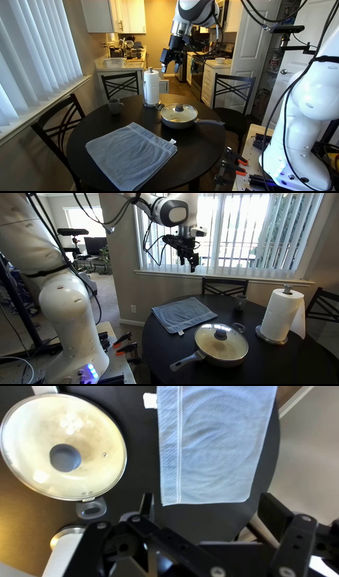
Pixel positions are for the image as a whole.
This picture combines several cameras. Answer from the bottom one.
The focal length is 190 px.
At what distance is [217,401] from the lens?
1.649 ft

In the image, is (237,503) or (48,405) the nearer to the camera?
(48,405)

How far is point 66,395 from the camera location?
41.6 cm

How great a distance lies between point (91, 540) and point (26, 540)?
716mm

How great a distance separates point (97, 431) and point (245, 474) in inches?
18.46

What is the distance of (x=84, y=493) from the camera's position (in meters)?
0.561

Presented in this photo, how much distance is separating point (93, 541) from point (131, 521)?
0.94 inches

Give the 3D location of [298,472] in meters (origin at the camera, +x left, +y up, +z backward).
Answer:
(-0.693, 0.053, -1.061)

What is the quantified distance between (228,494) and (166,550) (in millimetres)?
639

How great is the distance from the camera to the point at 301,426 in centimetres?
110.7

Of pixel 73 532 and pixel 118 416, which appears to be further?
pixel 73 532

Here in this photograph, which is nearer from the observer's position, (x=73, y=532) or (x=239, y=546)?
(x=239, y=546)

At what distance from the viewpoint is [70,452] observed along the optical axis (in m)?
0.430

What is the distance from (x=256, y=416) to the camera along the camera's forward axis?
1.714ft

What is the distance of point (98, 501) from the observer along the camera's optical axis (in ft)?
1.929

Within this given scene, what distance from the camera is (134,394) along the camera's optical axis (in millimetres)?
489

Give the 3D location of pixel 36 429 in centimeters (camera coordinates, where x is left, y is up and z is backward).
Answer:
(33.0, 12.8, -47.6)
